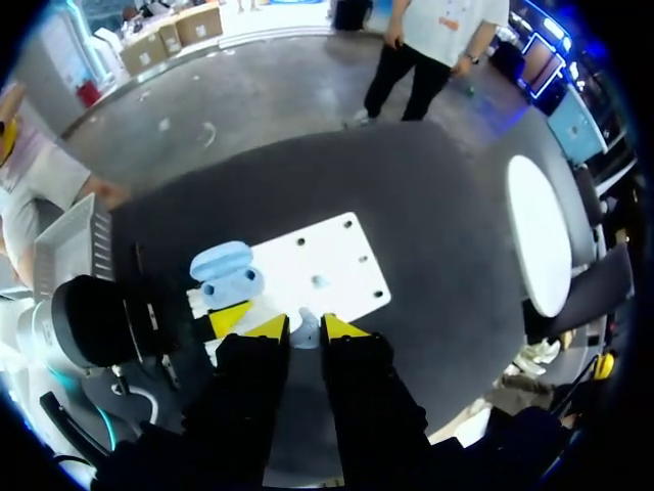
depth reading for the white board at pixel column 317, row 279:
0.31 m.
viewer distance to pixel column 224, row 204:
0.34 m.
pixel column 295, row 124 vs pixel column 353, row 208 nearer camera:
Pixel column 353, row 208.
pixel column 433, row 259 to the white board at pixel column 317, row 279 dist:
0.21 m.
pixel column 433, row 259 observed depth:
0.35 m.
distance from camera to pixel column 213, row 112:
1.30 m.
